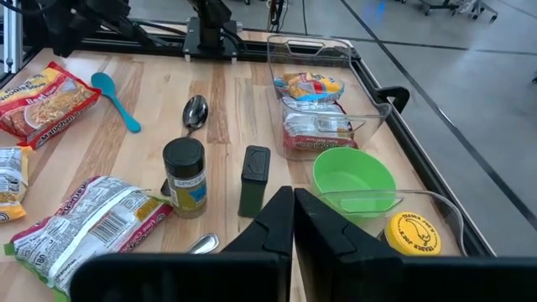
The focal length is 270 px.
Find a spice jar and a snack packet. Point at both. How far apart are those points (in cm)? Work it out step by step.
Spice jar: at (183, 152), depth ≈ 29.2 cm
Snack packet: at (44, 104), depth ≈ 40.8 cm
Difference across the image ≈ 25.8 cm
Depth difference = 40.8 - 29.2 = 11.6 cm
Distance = √(difference across the image² + depth difference²) = √(25.8² + 11.6²) = 28.3 cm
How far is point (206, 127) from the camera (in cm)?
48.4
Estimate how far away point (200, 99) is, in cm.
49.2
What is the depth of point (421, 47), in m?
3.308
